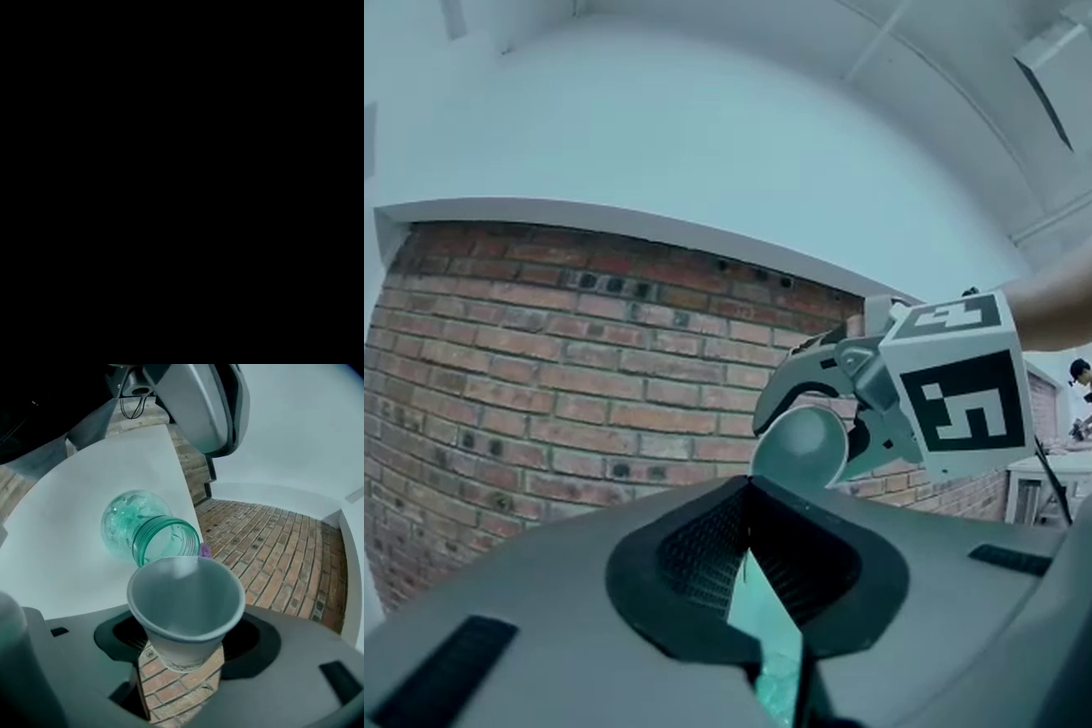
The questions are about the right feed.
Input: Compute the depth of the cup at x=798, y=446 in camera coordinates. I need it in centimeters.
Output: The depth is 17.9 centimeters.
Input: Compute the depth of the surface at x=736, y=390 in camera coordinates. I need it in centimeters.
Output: The depth is 58.6 centimeters.
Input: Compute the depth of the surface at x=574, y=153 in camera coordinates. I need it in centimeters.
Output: The depth is 43.0 centimeters.
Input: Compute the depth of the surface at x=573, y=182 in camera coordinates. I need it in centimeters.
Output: The depth is 42.0 centimeters.
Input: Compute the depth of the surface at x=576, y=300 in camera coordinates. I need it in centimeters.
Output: The depth is 52.6 centimeters.
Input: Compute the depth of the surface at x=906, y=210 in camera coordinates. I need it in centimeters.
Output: The depth is 72.6 centimeters.
